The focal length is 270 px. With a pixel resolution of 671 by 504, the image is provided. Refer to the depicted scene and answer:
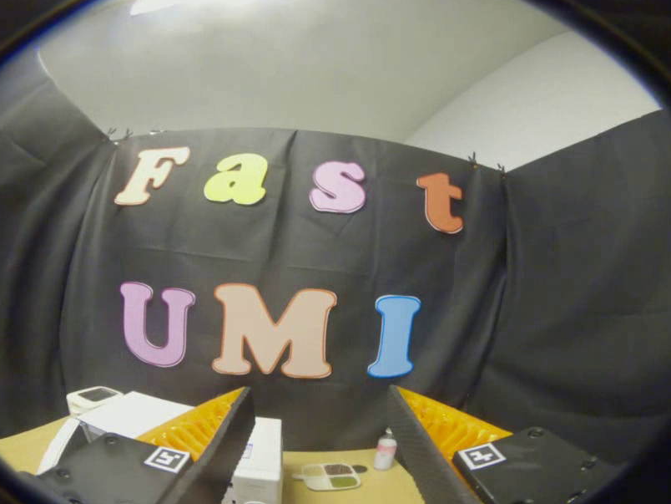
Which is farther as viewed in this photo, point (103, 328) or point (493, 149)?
point (493, 149)

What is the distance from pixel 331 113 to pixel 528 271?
233.4cm

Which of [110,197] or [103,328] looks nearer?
[103,328]

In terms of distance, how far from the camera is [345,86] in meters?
1.95

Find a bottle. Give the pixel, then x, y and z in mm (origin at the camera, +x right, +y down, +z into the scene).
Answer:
[385, 451], at (160, 656, 567)

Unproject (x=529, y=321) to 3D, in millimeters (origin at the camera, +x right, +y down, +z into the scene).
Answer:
(706, 258, 747)

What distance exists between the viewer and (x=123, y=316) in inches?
25.63

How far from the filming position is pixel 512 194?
1.01 metres

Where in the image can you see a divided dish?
[330, 475]

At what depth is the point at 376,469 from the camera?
555 millimetres

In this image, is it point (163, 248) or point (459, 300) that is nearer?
point (163, 248)

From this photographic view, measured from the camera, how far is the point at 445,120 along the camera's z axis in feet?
6.45

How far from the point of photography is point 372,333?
0.82m

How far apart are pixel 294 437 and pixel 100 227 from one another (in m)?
1.11

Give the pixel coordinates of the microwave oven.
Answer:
[258, 472]

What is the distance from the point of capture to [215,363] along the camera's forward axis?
691 mm

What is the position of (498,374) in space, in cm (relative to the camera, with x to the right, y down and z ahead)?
(62.3, 49.7, 76.3)

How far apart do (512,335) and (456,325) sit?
24.5 cm

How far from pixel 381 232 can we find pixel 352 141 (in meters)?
0.47

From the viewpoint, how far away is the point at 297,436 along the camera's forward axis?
2.192 feet
